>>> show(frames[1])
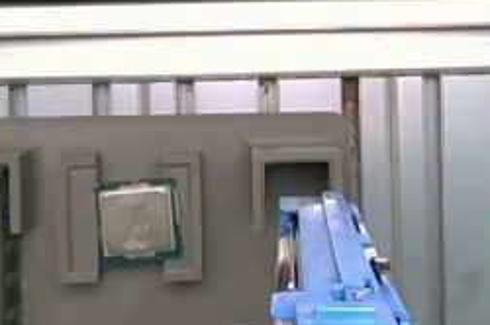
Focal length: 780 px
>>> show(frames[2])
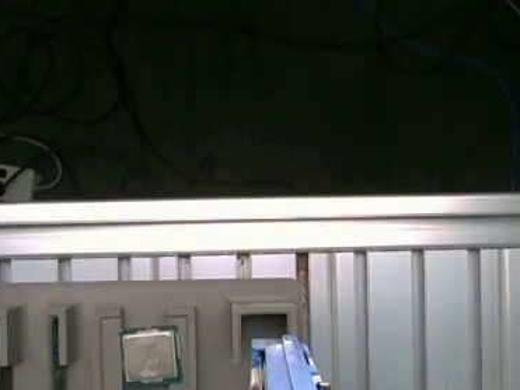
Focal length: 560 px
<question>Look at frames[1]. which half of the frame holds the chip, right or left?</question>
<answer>left</answer>
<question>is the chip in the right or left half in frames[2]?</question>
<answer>left</answer>
